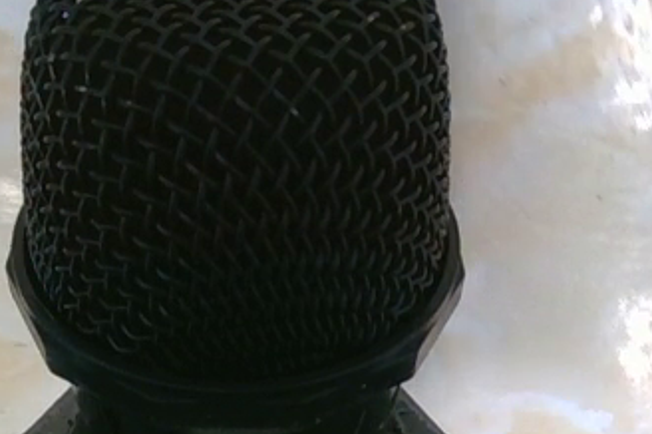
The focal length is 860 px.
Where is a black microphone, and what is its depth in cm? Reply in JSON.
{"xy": [235, 251], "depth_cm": 7.5}
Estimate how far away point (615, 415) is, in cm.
15.5
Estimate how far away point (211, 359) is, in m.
0.08
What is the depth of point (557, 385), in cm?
15.2
